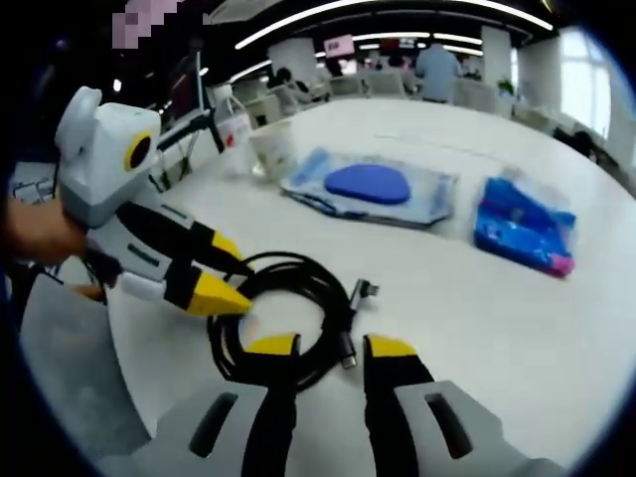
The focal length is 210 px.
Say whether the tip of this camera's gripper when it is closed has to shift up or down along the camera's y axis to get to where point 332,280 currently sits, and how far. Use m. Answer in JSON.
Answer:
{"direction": "up", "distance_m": 0.027}

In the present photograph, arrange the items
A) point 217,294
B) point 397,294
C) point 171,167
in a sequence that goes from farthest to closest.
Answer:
point 171,167 → point 397,294 → point 217,294

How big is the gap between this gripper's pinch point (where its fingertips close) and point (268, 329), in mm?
59

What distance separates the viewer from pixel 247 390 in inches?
2.10

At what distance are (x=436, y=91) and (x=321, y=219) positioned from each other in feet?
8.26

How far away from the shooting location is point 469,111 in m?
0.58

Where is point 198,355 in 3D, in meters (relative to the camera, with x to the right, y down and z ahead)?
(-0.107, 0.095, 0.133)

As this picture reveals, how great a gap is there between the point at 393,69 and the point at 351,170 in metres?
2.42

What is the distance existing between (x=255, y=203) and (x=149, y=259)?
191mm

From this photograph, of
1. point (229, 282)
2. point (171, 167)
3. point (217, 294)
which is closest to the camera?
point (217, 294)

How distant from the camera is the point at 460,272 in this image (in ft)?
0.48

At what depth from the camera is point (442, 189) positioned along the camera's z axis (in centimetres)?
19.9

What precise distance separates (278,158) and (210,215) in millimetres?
135

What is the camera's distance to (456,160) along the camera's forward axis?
281 millimetres

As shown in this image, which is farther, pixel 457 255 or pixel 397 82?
pixel 397 82

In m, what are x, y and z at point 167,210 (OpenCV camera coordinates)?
(-0.130, -0.026, 0.134)

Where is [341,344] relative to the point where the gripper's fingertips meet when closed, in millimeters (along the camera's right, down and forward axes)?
(-3, 5, -15)

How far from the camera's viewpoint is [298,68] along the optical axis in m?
3.64

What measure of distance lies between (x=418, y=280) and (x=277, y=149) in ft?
0.81

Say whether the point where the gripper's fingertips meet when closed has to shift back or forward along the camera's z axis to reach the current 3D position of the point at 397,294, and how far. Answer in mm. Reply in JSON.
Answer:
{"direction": "forward", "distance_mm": 20}

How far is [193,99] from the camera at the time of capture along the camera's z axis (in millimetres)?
429

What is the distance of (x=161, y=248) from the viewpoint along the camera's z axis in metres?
0.13

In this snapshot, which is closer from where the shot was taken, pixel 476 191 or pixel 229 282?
pixel 229 282

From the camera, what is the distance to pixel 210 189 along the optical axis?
1.189 feet

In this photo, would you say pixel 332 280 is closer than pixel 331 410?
No

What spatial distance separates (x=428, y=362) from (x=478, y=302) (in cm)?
6.2

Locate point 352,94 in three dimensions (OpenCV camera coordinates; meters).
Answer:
(0.321, -1.874, 2.196)
